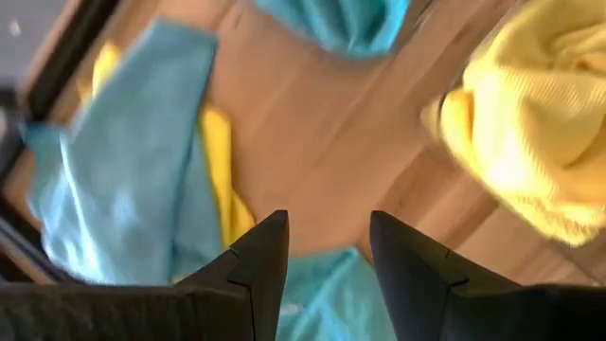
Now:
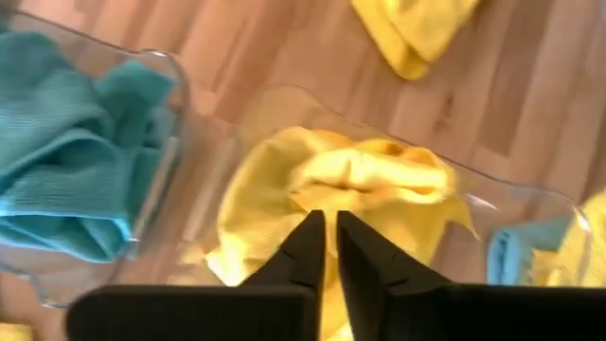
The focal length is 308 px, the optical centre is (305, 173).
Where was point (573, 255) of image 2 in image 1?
out of view
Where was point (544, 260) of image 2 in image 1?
out of view
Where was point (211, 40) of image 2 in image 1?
out of view
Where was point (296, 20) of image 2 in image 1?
out of view
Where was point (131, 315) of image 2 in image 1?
on the gripper
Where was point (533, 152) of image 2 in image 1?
out of view
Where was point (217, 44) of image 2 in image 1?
out of view
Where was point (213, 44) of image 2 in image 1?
out of view
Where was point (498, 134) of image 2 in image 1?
out of view
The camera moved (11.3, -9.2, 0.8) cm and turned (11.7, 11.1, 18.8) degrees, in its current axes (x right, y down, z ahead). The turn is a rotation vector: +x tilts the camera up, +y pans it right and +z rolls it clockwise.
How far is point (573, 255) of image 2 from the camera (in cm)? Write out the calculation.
Match in image 1: out of view, so can't triangulate
Depth ≈ 26.8 cm
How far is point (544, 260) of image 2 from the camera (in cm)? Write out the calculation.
Match in image 1: out of view, so can't triangulate
Depth ≈ 28.9 cm
